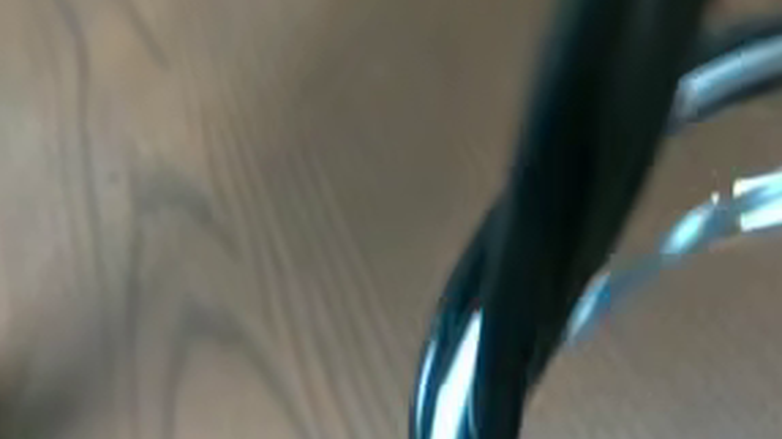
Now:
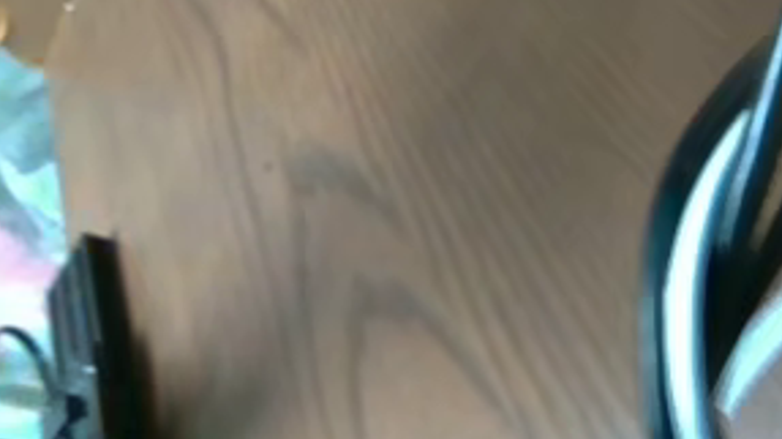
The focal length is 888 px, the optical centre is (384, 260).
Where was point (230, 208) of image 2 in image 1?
[68, 213]
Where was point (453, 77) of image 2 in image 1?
[307, 120]
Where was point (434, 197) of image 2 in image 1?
[273, 231]
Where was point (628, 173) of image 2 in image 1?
[452, 234]
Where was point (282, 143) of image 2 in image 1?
[131, 156]
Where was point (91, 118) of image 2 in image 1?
out of view
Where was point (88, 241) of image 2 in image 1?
out of view
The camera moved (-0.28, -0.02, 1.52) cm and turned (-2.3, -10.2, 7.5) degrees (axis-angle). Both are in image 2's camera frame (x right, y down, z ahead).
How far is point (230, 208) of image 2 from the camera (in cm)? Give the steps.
Same point in image 1: (68, 213)
Lens distortion: small
Corrected for the turn = (68, 213) rotated by (2.3, 10.2, -7.5) degrees = (231, 210)
Shift in y = 210 - 208 = 2 px, too small to triangulate
Estimated depth: about 48.1 cm
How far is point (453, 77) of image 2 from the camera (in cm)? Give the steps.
Same point in image 1: (307, 120)
Lens distortion: small
Corrected for the turn = (307, 120) rotated by (2.3, 10.2, -7.5) degrees = (445, 84)
Shift in x = 445 - 453 = -8 px, too small to triangulate
Estimated depth: about 36.1 cm
